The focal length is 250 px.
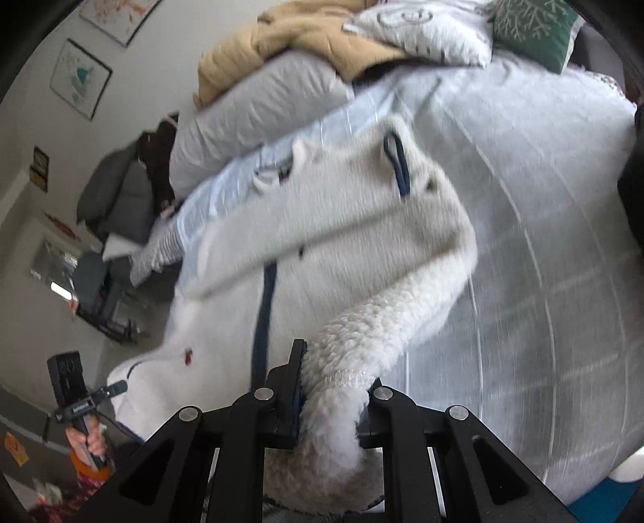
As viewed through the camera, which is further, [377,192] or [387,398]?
[377,192]

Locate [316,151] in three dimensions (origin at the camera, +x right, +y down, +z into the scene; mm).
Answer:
(-15, -268, 459)

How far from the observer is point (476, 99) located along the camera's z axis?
0.261 meters

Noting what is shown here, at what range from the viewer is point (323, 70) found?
44.3 centimetres

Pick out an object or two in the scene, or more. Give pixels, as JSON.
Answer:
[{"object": "green cushion", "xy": [535, 28]}, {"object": "sheet", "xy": [543, 225]}, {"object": "sleeve", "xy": [362, 334]}, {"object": "tan blanket", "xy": [290, 40]}]

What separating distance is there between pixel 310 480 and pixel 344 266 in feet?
0.833

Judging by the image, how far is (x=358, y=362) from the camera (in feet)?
0.317

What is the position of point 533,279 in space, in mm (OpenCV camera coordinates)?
(185, -1, 160)

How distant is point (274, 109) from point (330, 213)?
0.441 m

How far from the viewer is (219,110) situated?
588 mm

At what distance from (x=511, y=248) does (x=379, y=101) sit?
19.73 inches

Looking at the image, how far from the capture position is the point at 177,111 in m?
1.008

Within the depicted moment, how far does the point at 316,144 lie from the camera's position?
0.465 meters

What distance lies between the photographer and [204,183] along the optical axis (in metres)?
0.789

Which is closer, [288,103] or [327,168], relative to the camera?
[327,168]

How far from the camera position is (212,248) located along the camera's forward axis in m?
0.519

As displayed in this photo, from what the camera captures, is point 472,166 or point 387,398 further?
point 472,166

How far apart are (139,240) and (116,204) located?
310 mm
